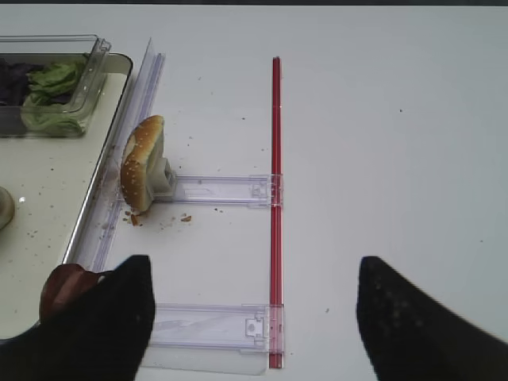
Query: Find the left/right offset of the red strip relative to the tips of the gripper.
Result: 0.8 inches to the right
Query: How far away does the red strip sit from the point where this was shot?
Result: 14.4 inches
